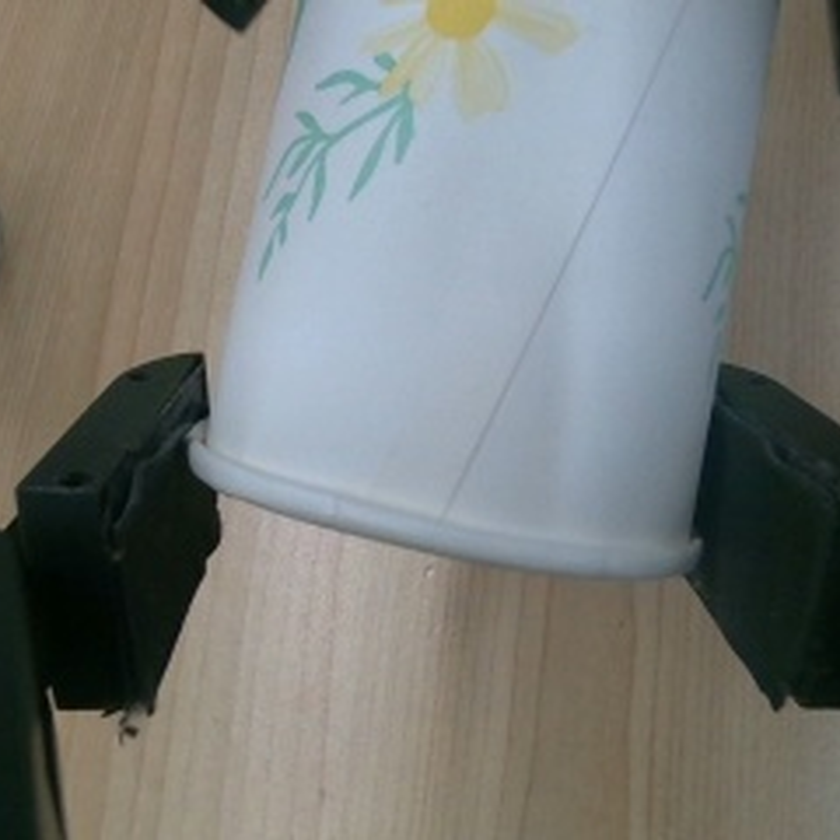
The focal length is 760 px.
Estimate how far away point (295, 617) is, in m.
0.18
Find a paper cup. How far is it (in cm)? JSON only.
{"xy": [460, 404], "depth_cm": 6.3}
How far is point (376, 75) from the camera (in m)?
0.07
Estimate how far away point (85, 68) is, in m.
0.23
